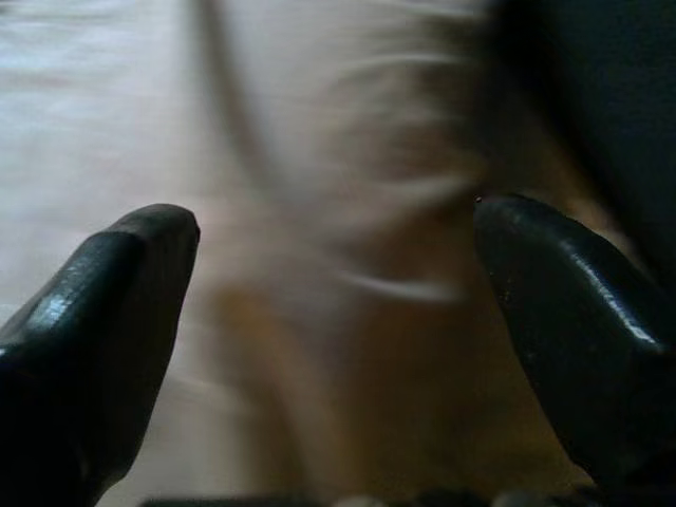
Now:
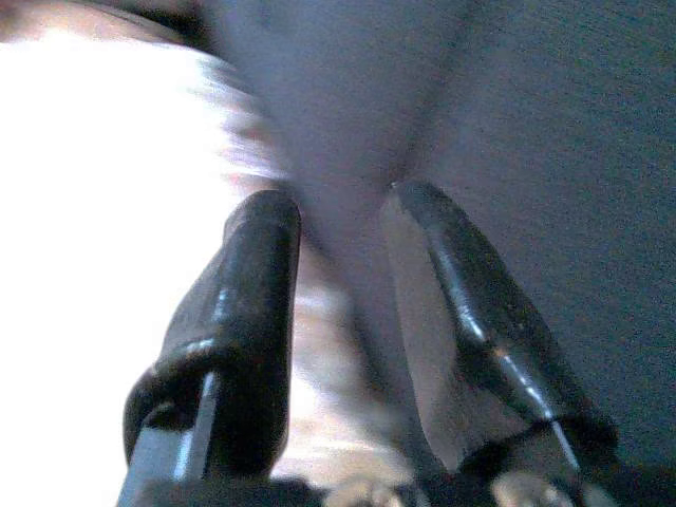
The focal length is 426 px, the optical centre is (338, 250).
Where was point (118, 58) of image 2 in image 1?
out of view
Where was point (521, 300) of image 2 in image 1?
on the gripper
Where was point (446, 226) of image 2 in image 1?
on the gripper
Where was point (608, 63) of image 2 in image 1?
out of view
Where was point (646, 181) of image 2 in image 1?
out of view
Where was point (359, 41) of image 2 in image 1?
out of view
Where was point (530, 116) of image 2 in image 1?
out of view
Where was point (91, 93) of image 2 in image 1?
out of view
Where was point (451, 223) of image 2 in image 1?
on the gripper
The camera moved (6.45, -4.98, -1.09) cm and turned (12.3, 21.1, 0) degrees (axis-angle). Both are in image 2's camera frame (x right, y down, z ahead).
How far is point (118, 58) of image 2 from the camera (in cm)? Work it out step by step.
Match in image 1: out of view, so can't triangulate
Depth ~ 38.3 cm
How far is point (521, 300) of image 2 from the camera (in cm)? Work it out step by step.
Match in image 1: it moves with the camera, so can't triangulate
Depth ~ 6.3 cm
